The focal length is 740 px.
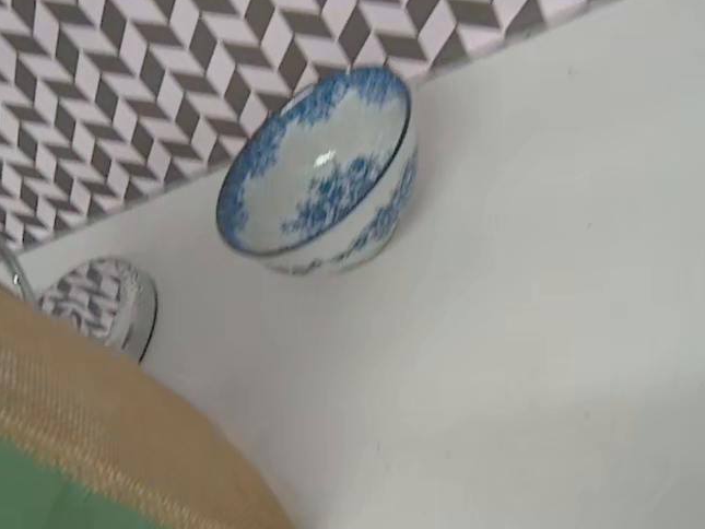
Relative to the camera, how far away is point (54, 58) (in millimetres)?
543

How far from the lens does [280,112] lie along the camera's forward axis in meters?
0.48

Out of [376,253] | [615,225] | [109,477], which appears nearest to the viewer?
[109,477]

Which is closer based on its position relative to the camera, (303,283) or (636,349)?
(636,349)

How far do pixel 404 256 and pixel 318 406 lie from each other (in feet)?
0.30

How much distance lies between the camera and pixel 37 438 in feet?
0.69

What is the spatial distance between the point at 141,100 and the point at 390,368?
1.016 ft

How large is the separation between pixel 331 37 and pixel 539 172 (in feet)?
0.56

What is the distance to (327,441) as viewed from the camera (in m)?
0.35

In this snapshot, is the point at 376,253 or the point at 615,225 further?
the point at 376,253

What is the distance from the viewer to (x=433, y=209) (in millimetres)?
417

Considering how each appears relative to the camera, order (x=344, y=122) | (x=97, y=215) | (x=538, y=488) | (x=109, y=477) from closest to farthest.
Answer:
(x=109, y=477)
(x=538, y=488)
(x=344, y=122)
(x=97, y=215)

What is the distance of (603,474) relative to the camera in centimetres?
27.5

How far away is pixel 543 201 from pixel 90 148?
37.7 centimetres

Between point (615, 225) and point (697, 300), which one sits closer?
point (697, 300)

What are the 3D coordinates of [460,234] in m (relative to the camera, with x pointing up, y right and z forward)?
(0.011, 0.055, 0.393)

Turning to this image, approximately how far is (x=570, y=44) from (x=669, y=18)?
1.95 inches

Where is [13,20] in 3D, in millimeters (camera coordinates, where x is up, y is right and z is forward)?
(159, -241, 529)

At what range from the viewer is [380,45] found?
487mm

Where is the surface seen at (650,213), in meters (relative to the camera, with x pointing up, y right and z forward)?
(0.017, 0.129, 0.343)

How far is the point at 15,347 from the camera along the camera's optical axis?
0.24 m

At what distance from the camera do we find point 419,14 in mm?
470

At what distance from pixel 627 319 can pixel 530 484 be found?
77mm
